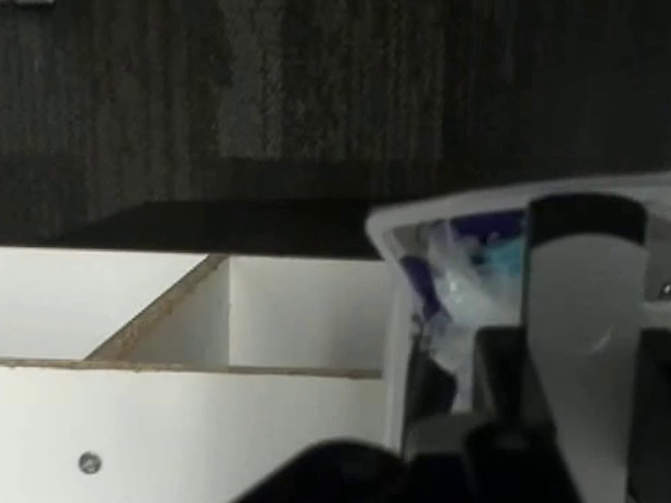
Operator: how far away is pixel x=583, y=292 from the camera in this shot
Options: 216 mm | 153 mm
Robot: 153 mm
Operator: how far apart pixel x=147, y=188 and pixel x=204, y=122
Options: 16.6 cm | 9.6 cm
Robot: 9.6 cm
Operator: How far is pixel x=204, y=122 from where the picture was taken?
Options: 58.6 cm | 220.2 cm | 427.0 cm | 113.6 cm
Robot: 113.6 cm
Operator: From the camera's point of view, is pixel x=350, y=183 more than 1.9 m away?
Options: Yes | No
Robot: No
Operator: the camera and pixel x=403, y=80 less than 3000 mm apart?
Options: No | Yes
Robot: Yes
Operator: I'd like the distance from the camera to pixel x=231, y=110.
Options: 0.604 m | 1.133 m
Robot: 1.133 m
